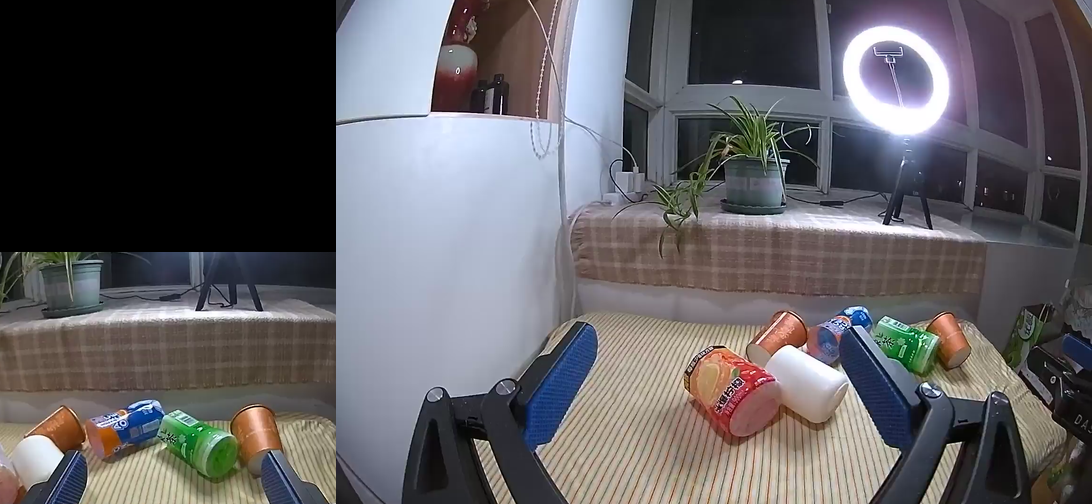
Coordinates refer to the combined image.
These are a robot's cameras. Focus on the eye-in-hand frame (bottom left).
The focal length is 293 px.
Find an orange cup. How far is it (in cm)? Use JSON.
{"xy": [256, 435], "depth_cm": 37.1}
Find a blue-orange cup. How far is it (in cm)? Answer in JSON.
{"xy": [128, 430], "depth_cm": 43.4}
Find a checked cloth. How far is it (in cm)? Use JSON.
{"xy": [132, 352], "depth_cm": 51.3}
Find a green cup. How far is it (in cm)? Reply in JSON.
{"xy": [199, 449], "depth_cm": 36.9}
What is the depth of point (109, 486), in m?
0.373
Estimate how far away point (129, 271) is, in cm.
123.4
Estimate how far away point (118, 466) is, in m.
0.417
